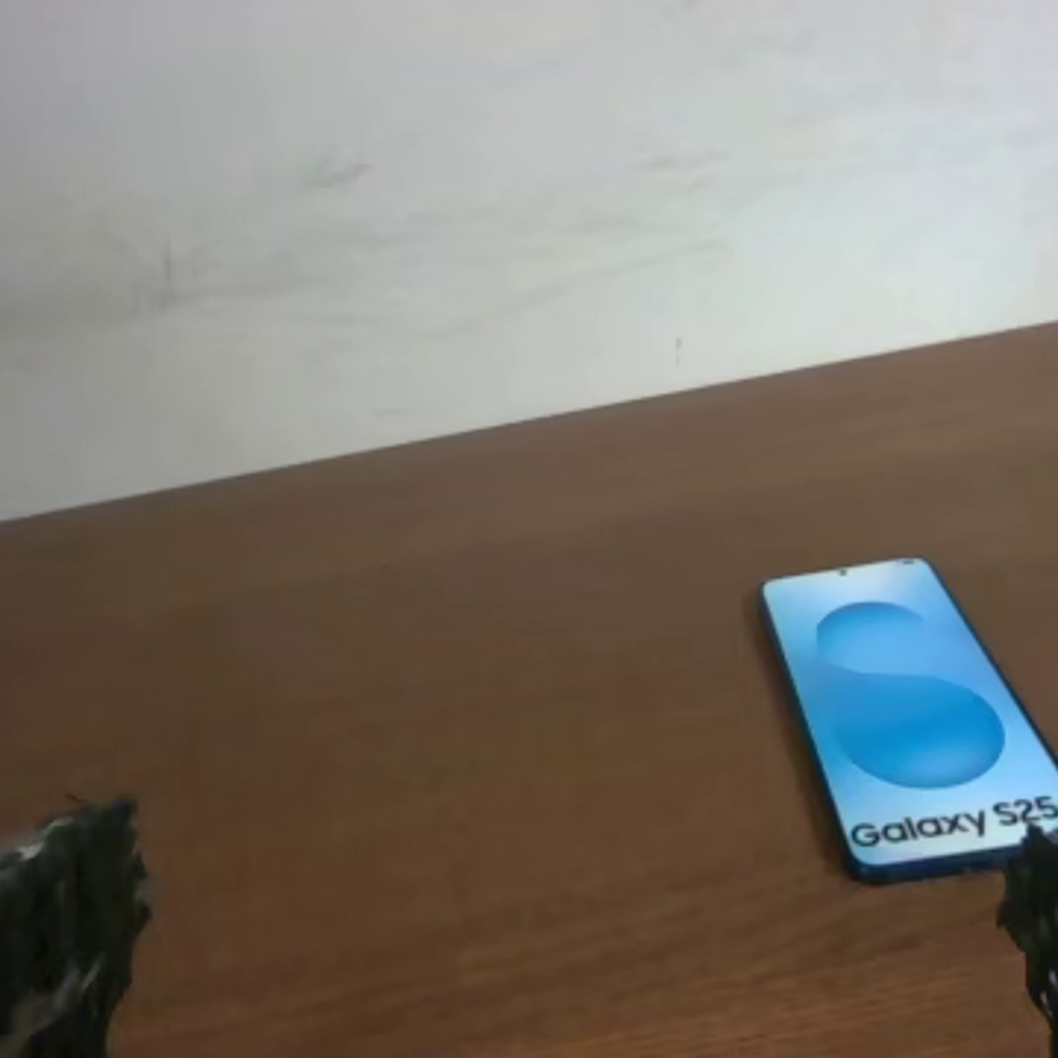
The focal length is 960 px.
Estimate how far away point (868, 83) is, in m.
0.557
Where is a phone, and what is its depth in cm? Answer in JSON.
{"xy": [941, 774], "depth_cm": 31.0}
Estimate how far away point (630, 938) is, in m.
0.283
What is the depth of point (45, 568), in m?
0.546
